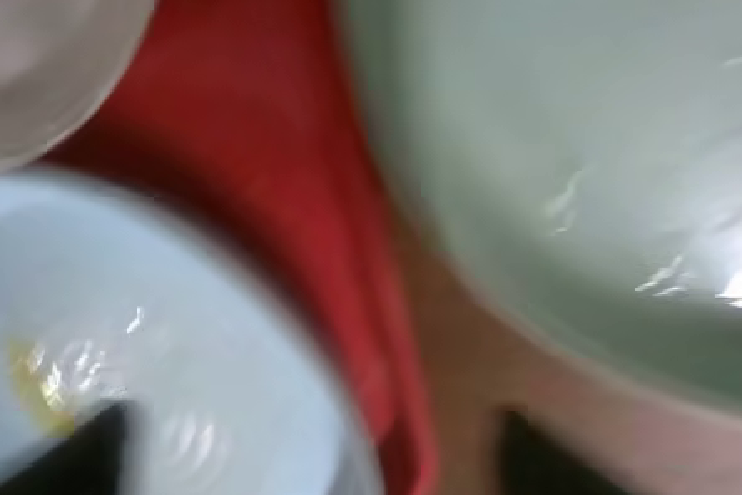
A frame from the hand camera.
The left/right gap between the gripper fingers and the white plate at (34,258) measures 9 cm to the left.
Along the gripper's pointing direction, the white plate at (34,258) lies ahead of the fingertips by 9 cm.
